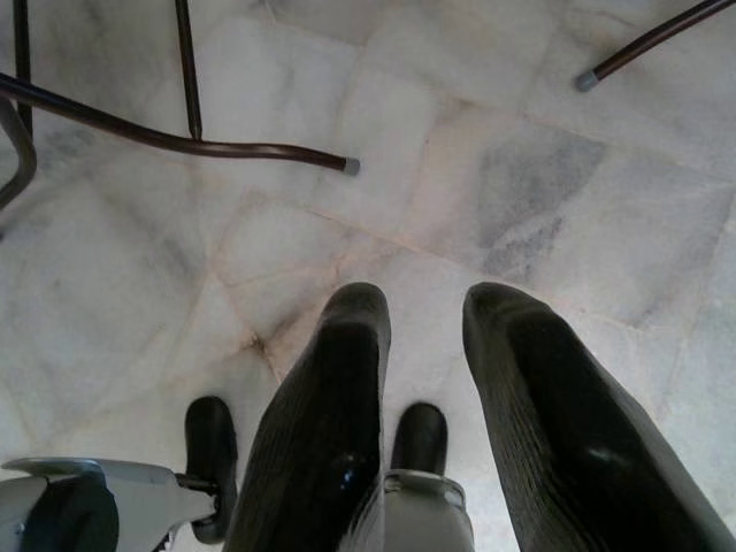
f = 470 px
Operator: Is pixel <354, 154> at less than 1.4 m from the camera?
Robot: yes
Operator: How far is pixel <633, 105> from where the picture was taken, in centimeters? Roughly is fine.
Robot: 68
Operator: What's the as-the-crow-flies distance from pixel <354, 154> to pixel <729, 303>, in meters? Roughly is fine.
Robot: 0.56
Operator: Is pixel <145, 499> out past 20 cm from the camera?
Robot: yes
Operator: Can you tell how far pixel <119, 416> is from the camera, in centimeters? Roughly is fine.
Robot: 68
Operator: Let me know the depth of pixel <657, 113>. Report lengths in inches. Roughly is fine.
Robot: 26
